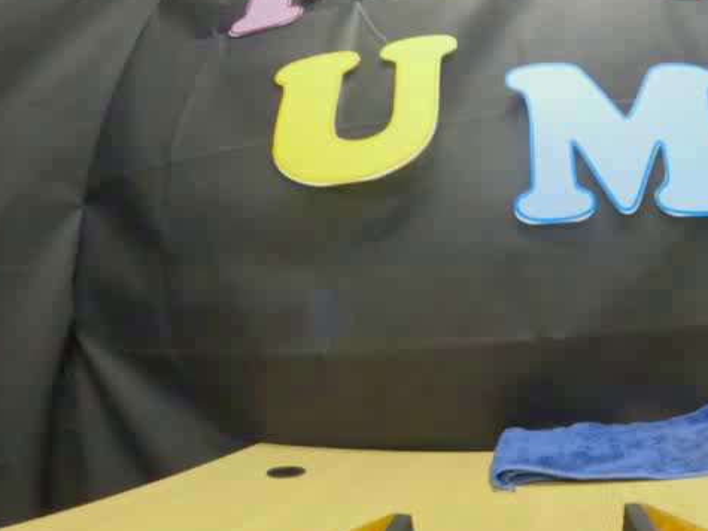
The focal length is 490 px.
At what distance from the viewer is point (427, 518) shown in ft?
1.379

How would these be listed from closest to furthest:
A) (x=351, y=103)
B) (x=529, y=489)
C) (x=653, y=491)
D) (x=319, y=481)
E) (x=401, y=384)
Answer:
(x=653, y=491) < (x=529, y=489) < (x=319, y=481) < (x=401, y=384) < (x=351, y=103)

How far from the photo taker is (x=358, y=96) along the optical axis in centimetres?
83.4

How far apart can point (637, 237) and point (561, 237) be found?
0.381ft

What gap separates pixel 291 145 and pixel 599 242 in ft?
1.835

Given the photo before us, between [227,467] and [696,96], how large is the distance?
101.6 centimetres

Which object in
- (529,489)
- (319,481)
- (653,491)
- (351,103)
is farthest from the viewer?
(351,103)

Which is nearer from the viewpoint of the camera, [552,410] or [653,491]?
[653,491]

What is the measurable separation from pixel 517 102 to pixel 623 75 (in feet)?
0.635

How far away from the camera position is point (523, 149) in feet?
2.290

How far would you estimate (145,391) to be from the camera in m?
0.863

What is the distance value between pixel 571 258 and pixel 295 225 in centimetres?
45.1

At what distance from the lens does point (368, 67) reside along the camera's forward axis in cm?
85.0

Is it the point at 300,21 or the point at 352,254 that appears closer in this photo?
the point at 352,254

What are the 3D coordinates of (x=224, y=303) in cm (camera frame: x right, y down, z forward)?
(-23.6, 7.1, 82.7)

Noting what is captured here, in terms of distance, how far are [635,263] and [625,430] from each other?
281mm

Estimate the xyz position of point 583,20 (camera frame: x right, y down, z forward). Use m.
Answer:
(0.376, -0.538, 0.699)

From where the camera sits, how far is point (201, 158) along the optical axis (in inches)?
35.09

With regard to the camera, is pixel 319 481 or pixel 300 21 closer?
pixel 319 481

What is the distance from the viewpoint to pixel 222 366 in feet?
2.710

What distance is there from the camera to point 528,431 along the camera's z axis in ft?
2.023

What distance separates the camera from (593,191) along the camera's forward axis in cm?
63.5

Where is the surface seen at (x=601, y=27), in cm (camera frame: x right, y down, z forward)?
(40.3, -51.6, 68.1)
